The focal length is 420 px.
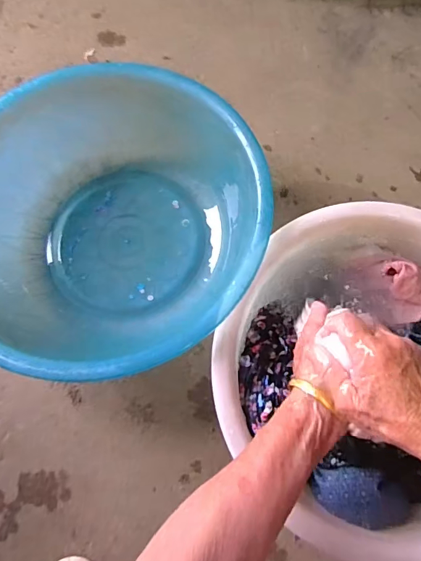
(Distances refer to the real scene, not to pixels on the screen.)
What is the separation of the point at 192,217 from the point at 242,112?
20.0 centimetres

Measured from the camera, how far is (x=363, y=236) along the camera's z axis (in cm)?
50.3

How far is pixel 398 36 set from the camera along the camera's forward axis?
27.23 inches

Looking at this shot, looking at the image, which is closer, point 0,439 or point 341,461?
point 341,461

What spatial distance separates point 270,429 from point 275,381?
4.21 inches

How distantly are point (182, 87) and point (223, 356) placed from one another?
336mm

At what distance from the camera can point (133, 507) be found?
0.537 m

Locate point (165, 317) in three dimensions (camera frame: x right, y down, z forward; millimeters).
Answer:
(-56, 44, 567)

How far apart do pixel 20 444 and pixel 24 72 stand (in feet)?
1.852

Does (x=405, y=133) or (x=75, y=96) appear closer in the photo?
(x=75, y=96)

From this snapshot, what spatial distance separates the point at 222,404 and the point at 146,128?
39.2cm

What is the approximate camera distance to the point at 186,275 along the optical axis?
1.940 feet

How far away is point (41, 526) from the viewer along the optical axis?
537 millimetres

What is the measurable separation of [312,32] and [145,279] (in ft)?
1.744

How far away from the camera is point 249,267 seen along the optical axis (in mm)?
452

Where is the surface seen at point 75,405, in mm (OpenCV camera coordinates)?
(-166, 153, 561)

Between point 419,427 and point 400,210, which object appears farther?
point 400,210

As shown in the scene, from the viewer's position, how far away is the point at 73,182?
63.4 cm

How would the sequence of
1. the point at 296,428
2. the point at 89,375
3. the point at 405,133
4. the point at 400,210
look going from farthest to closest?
the point at 405,133 > the point at 400,210 > the point at 89,375 > the point at 296,428

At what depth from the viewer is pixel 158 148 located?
0.605 m

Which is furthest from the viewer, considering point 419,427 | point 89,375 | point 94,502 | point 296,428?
point 94,502

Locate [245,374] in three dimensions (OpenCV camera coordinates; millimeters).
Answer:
(41, 98, 460)

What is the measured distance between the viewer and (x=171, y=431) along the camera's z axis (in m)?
0.551
